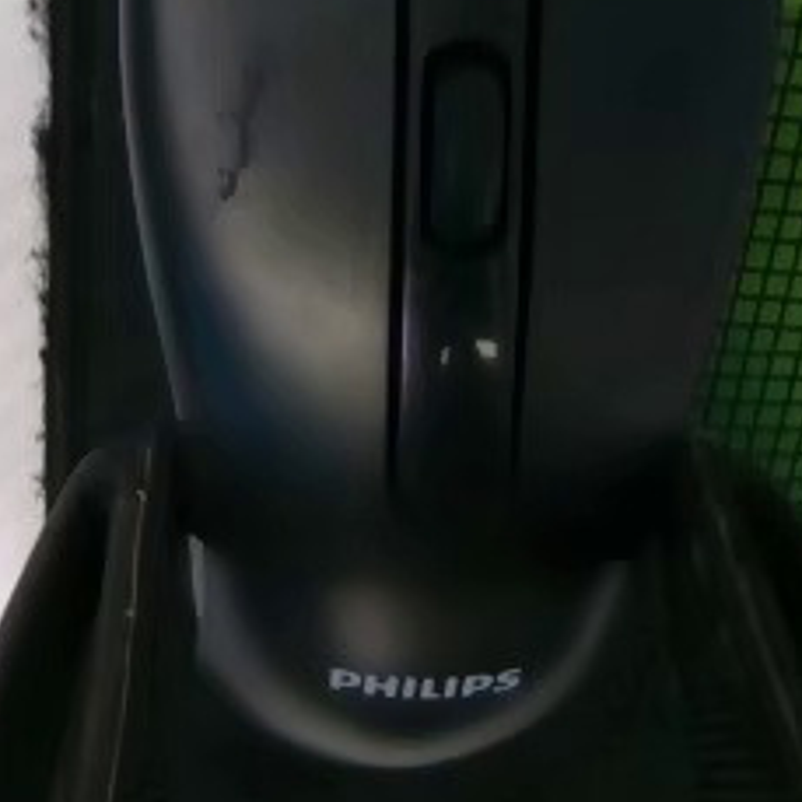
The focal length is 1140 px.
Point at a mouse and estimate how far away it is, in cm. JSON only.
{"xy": [453, 68], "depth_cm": 9.2}
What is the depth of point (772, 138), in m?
0.140
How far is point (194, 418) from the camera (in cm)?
11.4
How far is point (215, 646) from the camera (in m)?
0.129
